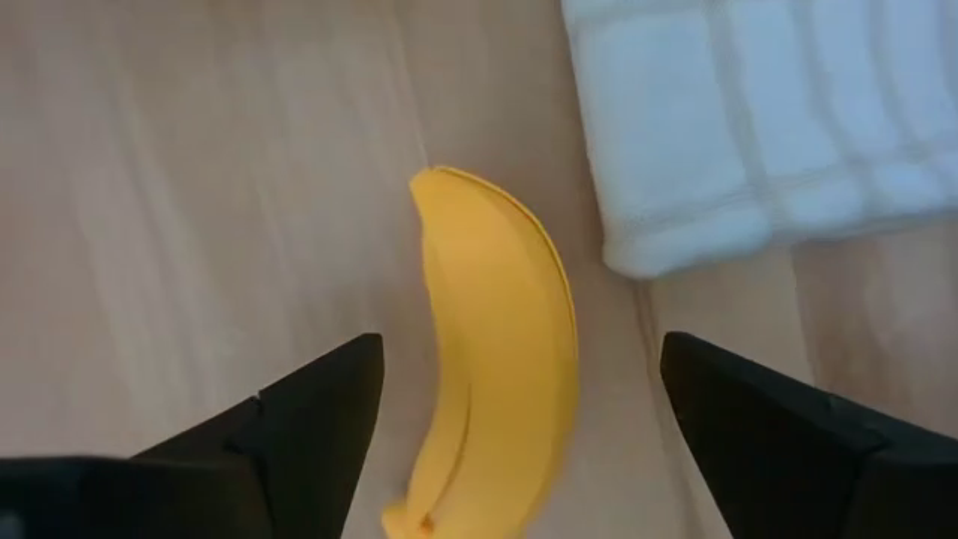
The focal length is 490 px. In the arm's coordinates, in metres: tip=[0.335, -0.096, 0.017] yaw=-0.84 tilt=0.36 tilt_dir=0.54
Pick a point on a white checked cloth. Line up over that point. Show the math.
White checked cloth: at (770, 105)
Going straight down, the gripper lands at: (526, 358)
Offset right in the picture: about 0.056 m
Offset up in the picture: about 0.058 m
Picture right, in the arm's axes = (cos(yaw), sin(yaw)) = (cos(-0.84), sin(-0.84)) = (0.667, -0.745)
Picture up, in the arm's axes = (-sin(yaw), cos(yaw)) = (0.745, 0.667)
Move = offset right * picture right + offset up * picture up = 0.056 * (0.667, -0.745) + 0.058 * (0.745, 0.667) = (0.081, -0.003) m
Goal = tip + move = (0.335, -0.096) + (0.081, -0.003) = (0.416, -0.099) m
Distance to move = sqrt(0.081^2 + (-0.003)^2) = 0.081 m
Already lined up (within 0.02 m)? 0.081 >= 0.02, so no
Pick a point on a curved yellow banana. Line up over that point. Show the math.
Curved yellow banana: at (500, 298)
Going straight down, the gripper lands at: (526, 358)
Offset right in the picture: about -0.006 m
Offset up in the picture: about 0.014 m
Picture right, in the arm's axes = (cos(yaw), sin(yaw)) = (cos(-0.84), sin(-0.84)) = (0.667, -0.745)
Picture up, in the arm's axes = (-sin(yaw), cos(yaw)) = (0.745, 0.667)
Move = offset right * picture right + offset up * picture up = -0.006 * (0.667, -0.745) + 0.014 * (0.745, 0.667) = (0.006, 0.014) m
Goal = tip + move = (0.335, -0.096) + (0.006, 0.014) = (0.341, -0.082) m
Distance to move = sqrt(0.006^2 + 0.014^2) = 0.015 m
Already lined up (within 0.02 m)? 0.015 < 0.02, so yes
